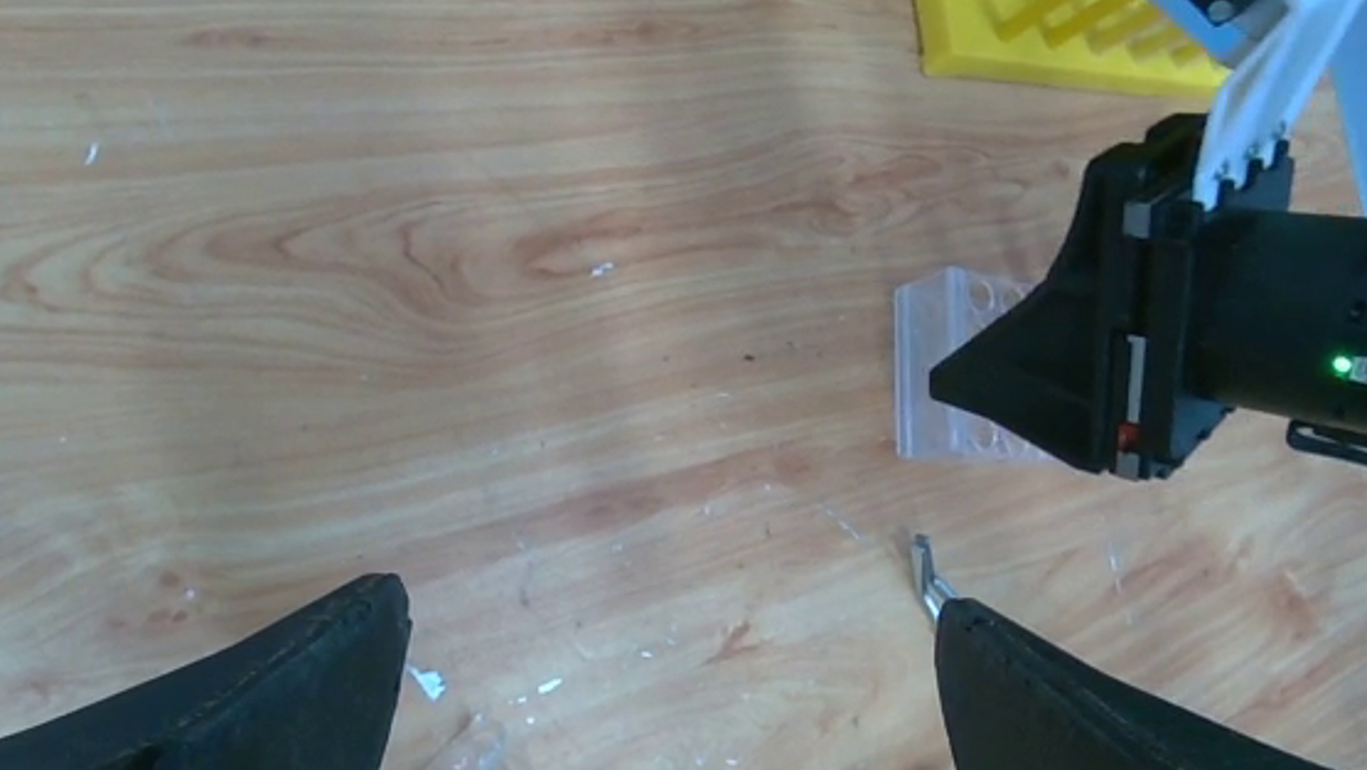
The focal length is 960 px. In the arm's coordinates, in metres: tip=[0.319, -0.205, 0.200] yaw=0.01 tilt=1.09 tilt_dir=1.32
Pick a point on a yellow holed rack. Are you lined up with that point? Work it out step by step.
Yellow holed rack: at (1026, 1)
Spot straight below the gripper: (421, 618)
Gap right in the picture ~ 0.258 m
Gap up in the picture ~ 0.297 m
Picture right, in the arm's axes = (cos(yaw), sin(yaw)) = (cos(0.01), sin(0.01)) = (1.000, 0.010)
Picture up, in the arm's axes = (-sin(yaw), cos(yaw)) = (-0.010, 1.000)
Move = gap right * picture right + gap up * picture up = 0.258 * (1.000, 0.010) + 0.297 * (-0.010, 1.000) = (0.255, 0.300) m
New position = tip + move = (0.319, -0.205) + (0.255, 0.300) = (0.574, 0.095) m
Length of the move = sqrt(0.255**2 + 0.300**2) = 0.394 m
Lined up (within 0.02 m)? 0.394 >= 0.02, so no
